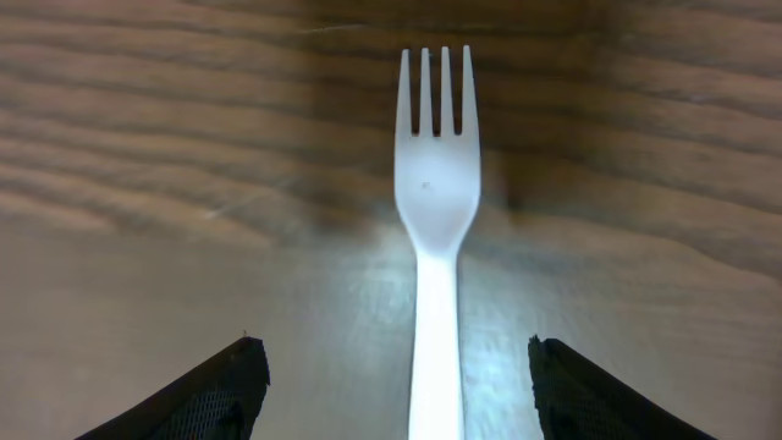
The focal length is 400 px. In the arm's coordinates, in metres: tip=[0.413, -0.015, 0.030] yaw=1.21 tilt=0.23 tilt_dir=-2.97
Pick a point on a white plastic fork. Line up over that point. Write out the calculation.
White plastic fork: at (436, 246)
Where the gripper would land: (403, 293)
Offset right in the image ≈ 0.010 m
Offset up in the image ≈ 0.019 m
Image right, in the arm's axes = (cos(yaw), sin(yaw)) = (cos(1.21), sin(1.21)) = (0.353, 0.936)
Image up, in the arm's axes = (-sin(yaw), cos(yaw)) = (-0.936, 0.353)
Move = offset right × image right + offset up × image up = 0.010 × (0.353, 0.936) + 0.019 × (-0.936, 0.353) = (-0.014, 0.016) m
New position = tip + move = (0.413, -0.015) + (-0.014, 0.016) = (0.399, 0.001) m
Distance to move = √((-0.014)² + 0.016²) = 0.021 m
Lined up before moving (within 0.02 m)? 0.021 ≥ 0.02, so no
